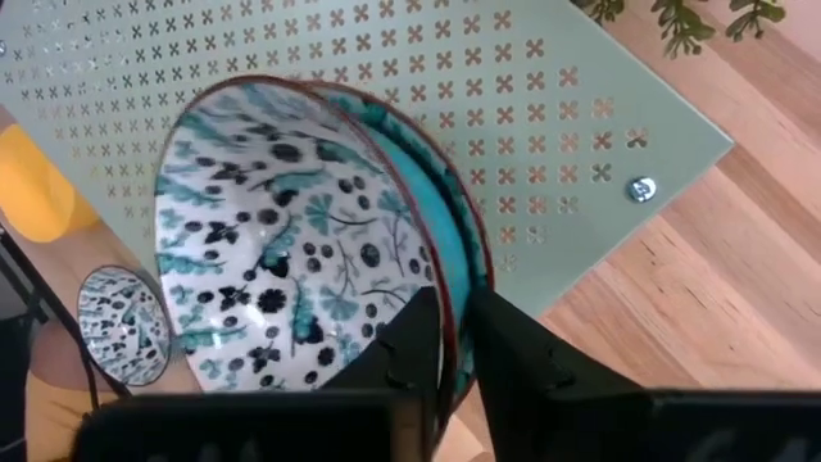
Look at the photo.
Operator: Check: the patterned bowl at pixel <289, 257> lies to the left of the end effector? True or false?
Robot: True
